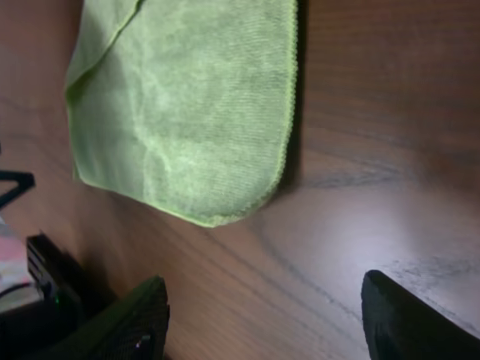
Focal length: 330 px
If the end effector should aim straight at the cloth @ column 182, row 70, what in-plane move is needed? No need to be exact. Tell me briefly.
Shift it 5cm left and 5cm up.

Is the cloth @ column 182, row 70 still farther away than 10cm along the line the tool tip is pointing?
Yes

